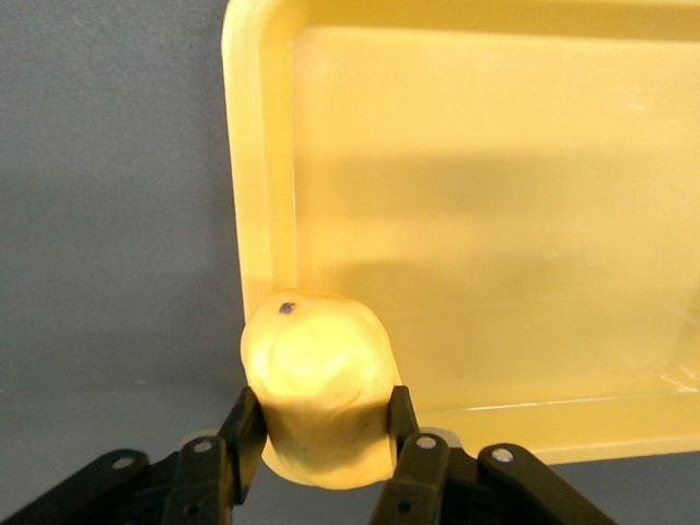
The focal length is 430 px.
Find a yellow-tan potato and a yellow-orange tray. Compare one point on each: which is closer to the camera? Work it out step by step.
Yellow-tan potato: pixel (318, 383), depth ≈ 13.7 cm
Yellow-orange tray: pixel (492, 197), depth ≈ 21.7 cm
Compare the depths: 13.7 < 21.7
Closer to the camera: yellow-tan potato
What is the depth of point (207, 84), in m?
0.18
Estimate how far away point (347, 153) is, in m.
0.20
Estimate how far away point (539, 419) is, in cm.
28.5
